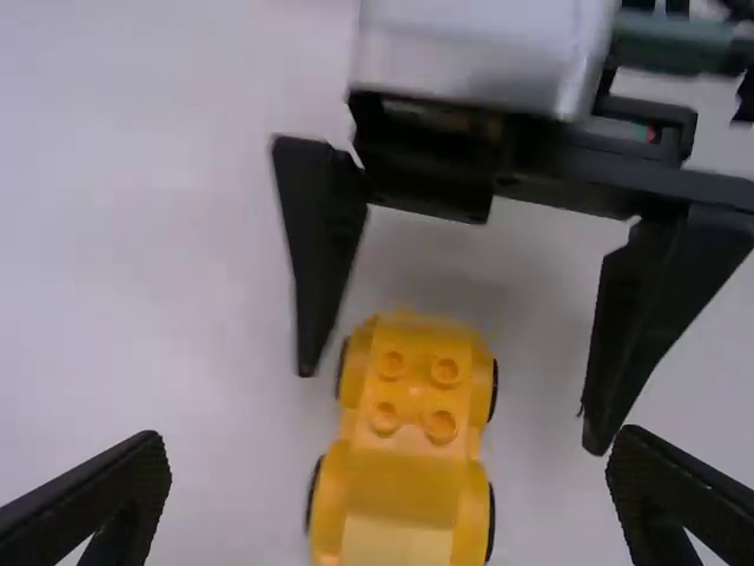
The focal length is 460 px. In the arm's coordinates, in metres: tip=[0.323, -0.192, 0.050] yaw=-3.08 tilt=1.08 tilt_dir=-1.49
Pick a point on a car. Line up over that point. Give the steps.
Car: at (403, 473)
Going straight down, the gripper lands at: (395, 500)
Gap right in the image ≈ 0.002 m
Gap up in the image ≈ 0.006 m
Image right, in the arm's axes = (cos(yaw), sin(yaw)) = (cos(-3.08), sin(-3.08)) = (-0.998, -0.062)
Image up, in the arm's axes = (-sin(yaw), cos(yaw)) = (0.062, -0.998)
Move = gap right · image right + gap up · image up = 0.002 · (-0.998, -0.062) + 0.006 · (0.062, -0.998) = (-0.002, -0.006) m
Target = tip + move = (0.323, -0.192) + (-0.002, -0.006) = (0.321, -0.198) m
Distance to move = √((-0.002)² + (-0.006)²) = 0.006 m
Lined up before moving (within 0.02 m)? 0.006 < 0.02, so yes
